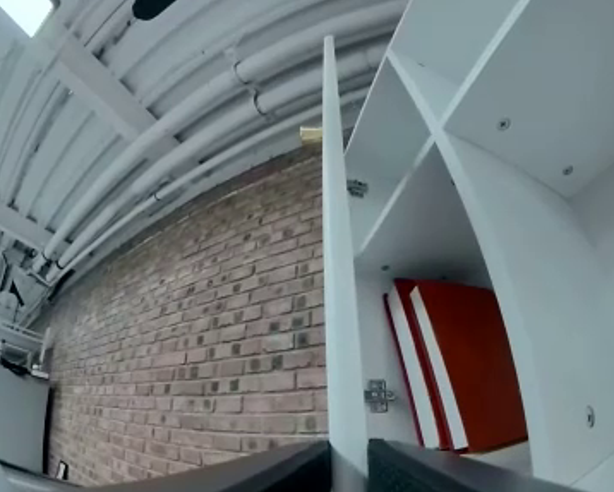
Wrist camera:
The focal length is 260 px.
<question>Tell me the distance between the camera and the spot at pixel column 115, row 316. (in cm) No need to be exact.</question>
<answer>139</answer>
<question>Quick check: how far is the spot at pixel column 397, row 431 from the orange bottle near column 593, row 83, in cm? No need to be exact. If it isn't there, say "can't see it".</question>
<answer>can't see it</answer>
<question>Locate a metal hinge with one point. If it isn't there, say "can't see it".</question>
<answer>column 376, row 393</answer>
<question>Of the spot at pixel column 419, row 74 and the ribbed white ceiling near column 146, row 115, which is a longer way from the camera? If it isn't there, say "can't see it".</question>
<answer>ribbed white ceiling near column 146, row 115</answer>
